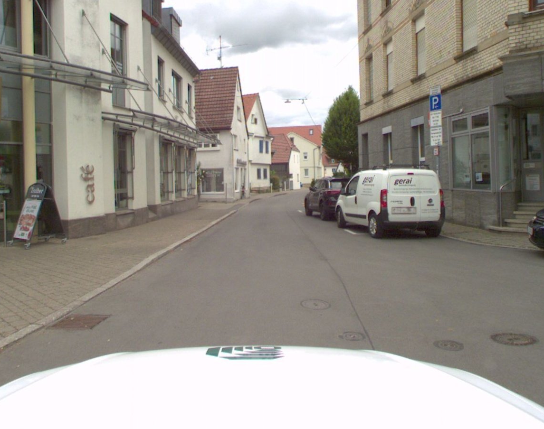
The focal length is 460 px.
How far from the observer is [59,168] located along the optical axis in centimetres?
1120

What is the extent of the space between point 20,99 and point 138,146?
15.7ft

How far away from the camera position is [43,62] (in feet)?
29.2

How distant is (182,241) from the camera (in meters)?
11.0

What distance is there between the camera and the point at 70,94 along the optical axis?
1106cm

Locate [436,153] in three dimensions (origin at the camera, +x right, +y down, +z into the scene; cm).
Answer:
(513, -194, 1485)

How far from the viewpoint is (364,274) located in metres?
7.04

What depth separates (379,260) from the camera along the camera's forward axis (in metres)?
8.33

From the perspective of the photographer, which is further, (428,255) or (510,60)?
(510,60)

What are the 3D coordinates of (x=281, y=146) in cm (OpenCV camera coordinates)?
(123, -974, 6631)

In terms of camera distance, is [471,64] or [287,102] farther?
[287,102]

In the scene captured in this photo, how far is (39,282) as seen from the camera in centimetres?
683

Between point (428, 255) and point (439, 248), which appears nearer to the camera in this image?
point (428, 255)

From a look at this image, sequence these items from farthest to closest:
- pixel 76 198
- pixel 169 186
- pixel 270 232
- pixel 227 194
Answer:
pixel 227 194
pixel 169 186
pixel 270 232
pixel 76 198

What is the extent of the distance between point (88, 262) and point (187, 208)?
13.9 meters

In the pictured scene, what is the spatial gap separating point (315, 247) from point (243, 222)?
702 cm

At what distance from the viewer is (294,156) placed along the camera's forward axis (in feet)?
221

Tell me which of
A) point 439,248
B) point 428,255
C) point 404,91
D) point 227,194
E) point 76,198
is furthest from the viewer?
point 227,194

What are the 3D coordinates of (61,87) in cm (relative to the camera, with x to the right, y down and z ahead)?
(-531, -315, 1092)

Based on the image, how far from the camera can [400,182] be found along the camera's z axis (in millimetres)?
11299

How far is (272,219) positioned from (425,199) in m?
6.77

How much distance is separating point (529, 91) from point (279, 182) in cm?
5700

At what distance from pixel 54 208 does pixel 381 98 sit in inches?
569
